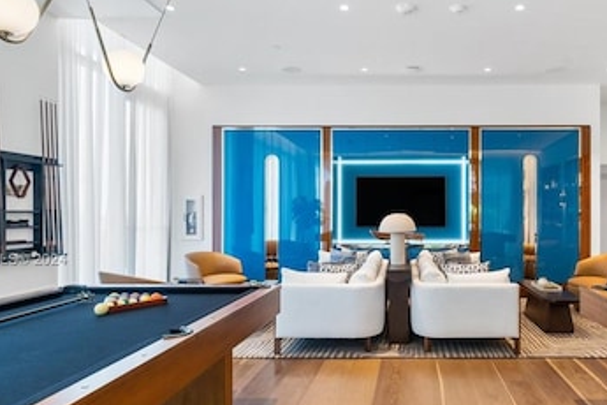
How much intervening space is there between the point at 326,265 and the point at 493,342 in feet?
8.05

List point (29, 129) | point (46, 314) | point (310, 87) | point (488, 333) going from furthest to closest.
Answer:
point (310, 87)
point (29, 129)
point (488, 333)
point (46, 314)

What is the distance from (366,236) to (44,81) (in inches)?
181

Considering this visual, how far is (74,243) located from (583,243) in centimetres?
670

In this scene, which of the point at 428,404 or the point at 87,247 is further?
the point at 87,247

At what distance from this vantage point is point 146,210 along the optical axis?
25.9 feet

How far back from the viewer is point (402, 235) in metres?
5.79

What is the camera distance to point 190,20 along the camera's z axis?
5.99 m

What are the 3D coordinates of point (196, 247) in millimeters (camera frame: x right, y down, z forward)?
(-1598, 735, 8726)

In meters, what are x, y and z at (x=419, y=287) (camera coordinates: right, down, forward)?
(1.08, 0.79, 4.80)

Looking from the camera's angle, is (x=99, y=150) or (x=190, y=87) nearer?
(x=99, y=150)

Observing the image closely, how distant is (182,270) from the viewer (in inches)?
339

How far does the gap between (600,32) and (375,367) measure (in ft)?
14.1

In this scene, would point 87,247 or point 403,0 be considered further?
point 87,247

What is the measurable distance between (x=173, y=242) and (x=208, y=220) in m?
0.61

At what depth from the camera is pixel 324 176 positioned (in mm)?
8425

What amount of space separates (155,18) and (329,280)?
128 inches

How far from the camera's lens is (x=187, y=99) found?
889cm

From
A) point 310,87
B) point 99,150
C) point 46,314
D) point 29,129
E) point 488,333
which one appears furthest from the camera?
point 310,87

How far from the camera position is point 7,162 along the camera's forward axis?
5.39 m

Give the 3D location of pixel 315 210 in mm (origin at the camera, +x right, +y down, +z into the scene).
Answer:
(232, 145, 8451)

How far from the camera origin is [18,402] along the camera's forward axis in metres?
1.45

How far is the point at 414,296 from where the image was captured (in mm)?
4926
